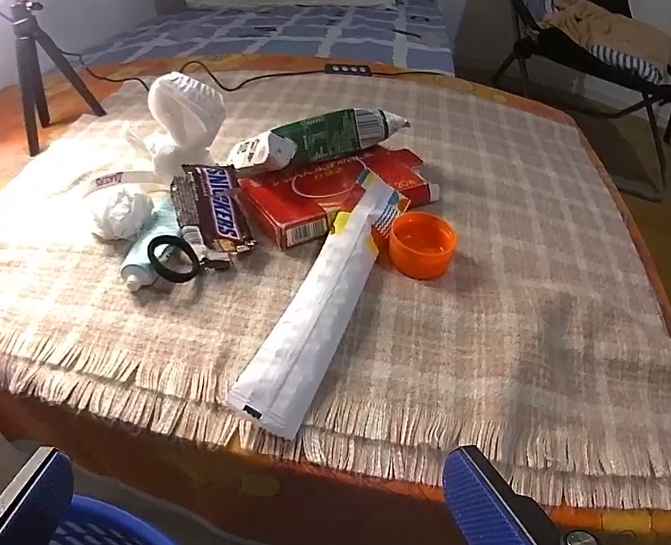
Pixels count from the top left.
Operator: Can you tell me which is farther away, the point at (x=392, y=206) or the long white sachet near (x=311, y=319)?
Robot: Looks like the point at (x=392, y=206).
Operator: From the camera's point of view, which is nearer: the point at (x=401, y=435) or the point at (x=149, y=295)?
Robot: Should be the point at (x=401, y=435).
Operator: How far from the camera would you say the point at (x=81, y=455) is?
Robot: Close to 0.317 meters.
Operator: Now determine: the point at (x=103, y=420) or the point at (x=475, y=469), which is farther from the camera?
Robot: I think the point at (x=103, y=420).
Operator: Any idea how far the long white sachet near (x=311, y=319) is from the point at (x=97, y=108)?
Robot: It comes to 0.474 meters.
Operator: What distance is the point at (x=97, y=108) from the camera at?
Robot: Maybe 0.511 meters.
